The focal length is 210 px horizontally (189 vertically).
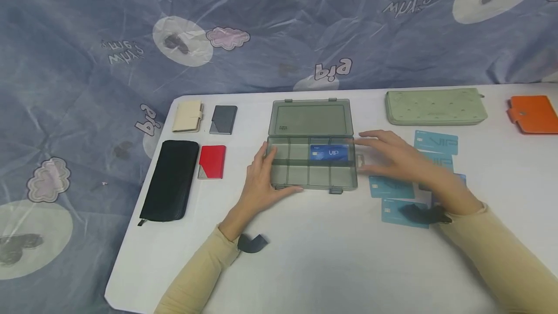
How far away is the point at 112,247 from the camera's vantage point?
47.5 centimetres

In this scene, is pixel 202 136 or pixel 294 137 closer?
pixel 294 137

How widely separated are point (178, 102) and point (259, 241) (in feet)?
1.630

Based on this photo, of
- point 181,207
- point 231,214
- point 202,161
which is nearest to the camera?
point 231,214

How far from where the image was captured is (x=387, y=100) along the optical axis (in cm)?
51.1

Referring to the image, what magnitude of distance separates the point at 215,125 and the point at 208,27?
244 mm

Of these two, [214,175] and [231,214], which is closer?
[231,214]

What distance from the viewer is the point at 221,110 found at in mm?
585

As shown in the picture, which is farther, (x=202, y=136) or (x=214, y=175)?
(x=202, y=136)

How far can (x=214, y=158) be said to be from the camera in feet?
1.717

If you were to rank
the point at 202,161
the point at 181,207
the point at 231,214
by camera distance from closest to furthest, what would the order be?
1. the point at 231,214
2. the point at 181,207
3. the point at 202,161

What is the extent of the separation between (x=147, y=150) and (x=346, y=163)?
0.539 m

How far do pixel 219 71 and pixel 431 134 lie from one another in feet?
1.793

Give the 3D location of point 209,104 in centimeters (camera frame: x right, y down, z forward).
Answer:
(-18.8, -17.3, 60.8)

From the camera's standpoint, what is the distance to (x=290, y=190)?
16.93 inches

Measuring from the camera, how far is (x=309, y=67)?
1.742 ft

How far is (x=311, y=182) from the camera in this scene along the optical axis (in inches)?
18.17

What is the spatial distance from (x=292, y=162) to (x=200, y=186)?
234 mm

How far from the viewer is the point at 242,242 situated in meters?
0.414

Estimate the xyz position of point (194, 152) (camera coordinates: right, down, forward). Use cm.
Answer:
(-20.3, -1.3, 53.2)

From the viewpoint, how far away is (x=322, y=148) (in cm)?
49.3

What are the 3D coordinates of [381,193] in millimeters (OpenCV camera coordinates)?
(227, 86, 433)

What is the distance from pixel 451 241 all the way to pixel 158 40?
0.727 metres
